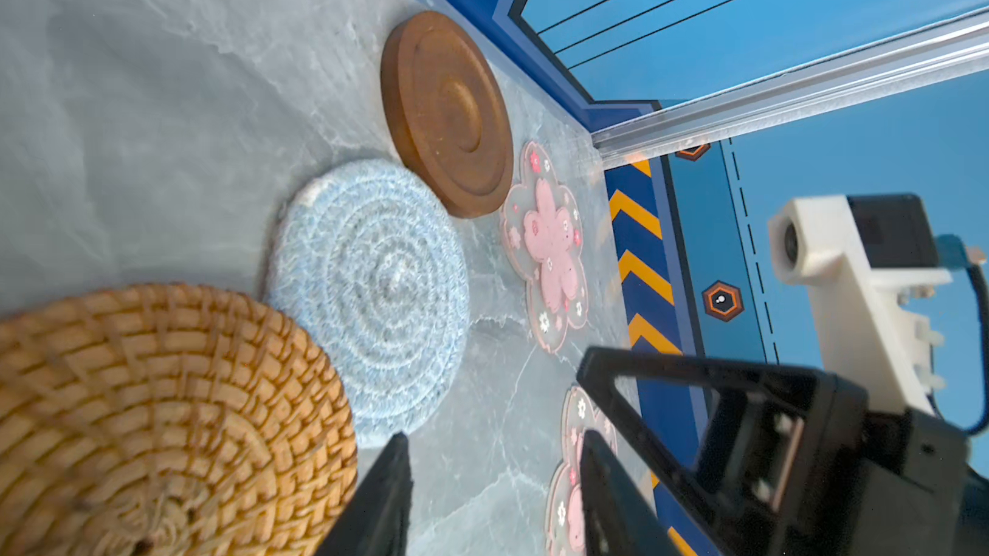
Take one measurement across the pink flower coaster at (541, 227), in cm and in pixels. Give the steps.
True span ≈ 13.4 cm
Edge pixels: (520, 164), (574, 327)
Span in pixels = sqrt((574 - 520)^2 + (327 - 164)^2) = 172 px
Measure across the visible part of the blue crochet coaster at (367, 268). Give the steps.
True span ≈ 10.3 cm
Edge pixels: (310, 182), (444, 395)
Span in pixels = sqrt((444 - 310)^2 + (395 - 182)^2) = 252 px
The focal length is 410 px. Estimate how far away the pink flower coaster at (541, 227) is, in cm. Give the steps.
Depth = focal length * true span / span in pixels = 410 * 13.4 / 172 = 31.9 cm
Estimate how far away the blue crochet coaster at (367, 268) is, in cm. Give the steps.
Depth = focal length * true span / span in pixels = 410 * 10.3 / 252 = 16.8 cm
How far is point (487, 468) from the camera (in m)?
0.211
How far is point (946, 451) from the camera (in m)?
0.110
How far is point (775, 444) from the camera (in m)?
0.137
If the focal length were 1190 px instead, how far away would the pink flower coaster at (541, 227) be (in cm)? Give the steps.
Depth = focal length * true span / span in pixels = 1190 * 13.4 / 172 = 92.7 cm
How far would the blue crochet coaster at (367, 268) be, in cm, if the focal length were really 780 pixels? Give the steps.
Depth = focal length * true span / span in pixels = 780 * 10.3 / 252 = 31.9 cm
